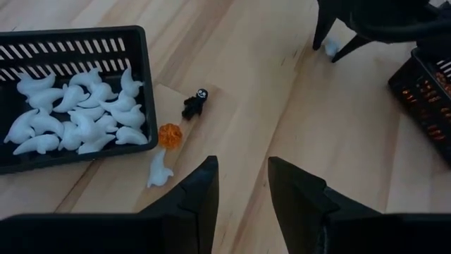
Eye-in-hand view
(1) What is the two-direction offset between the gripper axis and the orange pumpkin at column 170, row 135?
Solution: 6.4 centimeters left, then 2.5 centimeters down
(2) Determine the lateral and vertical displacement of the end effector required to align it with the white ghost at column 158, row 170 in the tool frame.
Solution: 7.3 centimeters left, then 5.1 centimeters down
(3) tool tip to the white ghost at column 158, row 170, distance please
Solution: Approx. 12.3 centimeters
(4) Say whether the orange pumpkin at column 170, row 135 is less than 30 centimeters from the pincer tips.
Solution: Yes
